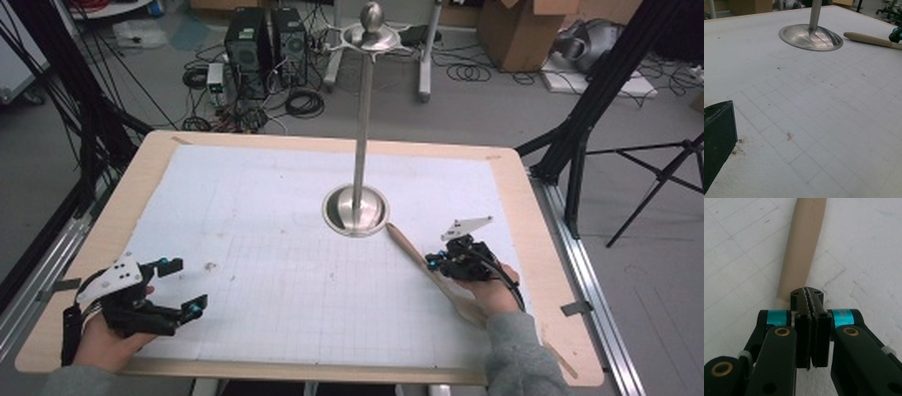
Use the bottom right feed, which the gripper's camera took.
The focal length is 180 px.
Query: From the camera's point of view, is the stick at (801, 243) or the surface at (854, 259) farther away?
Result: The surface at (854, 259) is more distant.
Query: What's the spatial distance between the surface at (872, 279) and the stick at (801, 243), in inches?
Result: It comes to 2.2 inches.
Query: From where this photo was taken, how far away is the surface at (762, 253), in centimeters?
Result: 13.2 centimeters.
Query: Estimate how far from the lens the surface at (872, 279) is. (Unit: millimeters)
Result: Roughly 130 millimeters.
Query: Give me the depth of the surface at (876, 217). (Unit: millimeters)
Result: About 152 millimeters from the camera.
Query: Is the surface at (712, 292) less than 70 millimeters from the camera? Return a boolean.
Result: false
